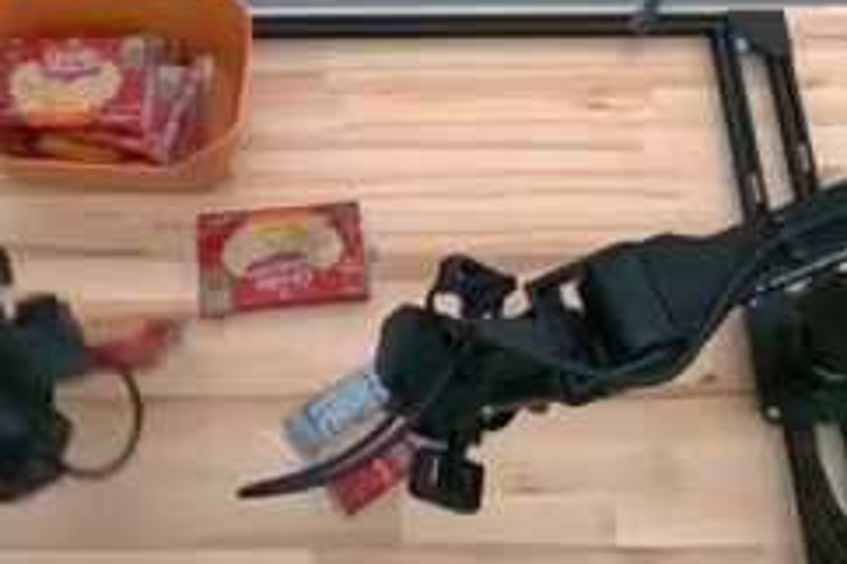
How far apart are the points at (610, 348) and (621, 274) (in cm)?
4.4
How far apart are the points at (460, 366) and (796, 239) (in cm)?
20.8
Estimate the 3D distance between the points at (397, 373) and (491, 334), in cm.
10.7
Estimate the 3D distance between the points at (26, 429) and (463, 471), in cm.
29.4
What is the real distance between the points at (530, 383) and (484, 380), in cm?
3.9
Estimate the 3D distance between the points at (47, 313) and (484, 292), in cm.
31.6
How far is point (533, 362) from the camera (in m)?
0.67
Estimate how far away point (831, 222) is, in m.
0.65
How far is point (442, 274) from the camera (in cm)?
82.2
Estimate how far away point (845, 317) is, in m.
0.89
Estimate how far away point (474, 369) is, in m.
0.65
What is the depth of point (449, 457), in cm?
75.9
